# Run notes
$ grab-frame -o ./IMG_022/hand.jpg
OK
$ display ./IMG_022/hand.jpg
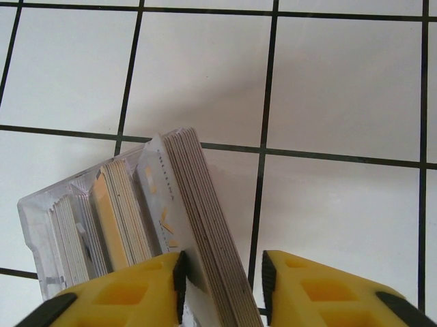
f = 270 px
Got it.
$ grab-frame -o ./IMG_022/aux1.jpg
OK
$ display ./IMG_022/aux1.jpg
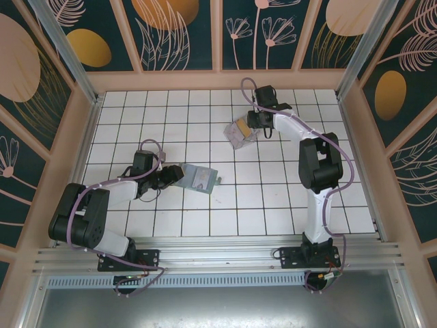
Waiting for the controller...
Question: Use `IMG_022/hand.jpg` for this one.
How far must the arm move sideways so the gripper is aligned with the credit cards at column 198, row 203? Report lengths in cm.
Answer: It's 0.8 centimetres left.

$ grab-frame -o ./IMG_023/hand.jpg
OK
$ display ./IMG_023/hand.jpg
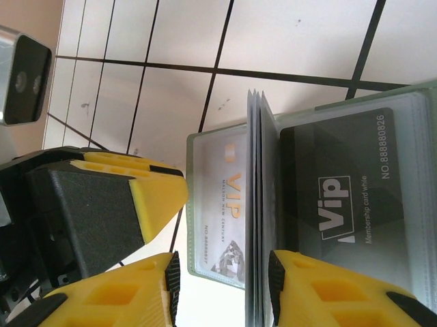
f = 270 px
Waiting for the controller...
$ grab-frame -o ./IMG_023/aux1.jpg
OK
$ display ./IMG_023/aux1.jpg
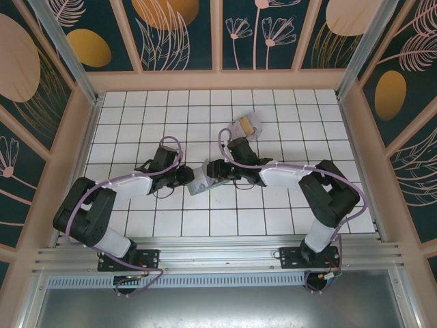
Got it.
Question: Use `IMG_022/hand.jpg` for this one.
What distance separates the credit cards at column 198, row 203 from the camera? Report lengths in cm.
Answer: Roughly 7.9 centimetres from the viewpoint.

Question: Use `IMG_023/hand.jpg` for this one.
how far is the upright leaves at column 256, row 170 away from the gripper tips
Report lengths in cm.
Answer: That's about 3.5 centimetres.

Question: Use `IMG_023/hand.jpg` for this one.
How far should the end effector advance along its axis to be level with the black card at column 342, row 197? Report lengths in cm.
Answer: Something like 3.6 centimetres.

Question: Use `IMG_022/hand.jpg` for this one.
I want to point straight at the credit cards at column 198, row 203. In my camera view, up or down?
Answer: Direction: up.

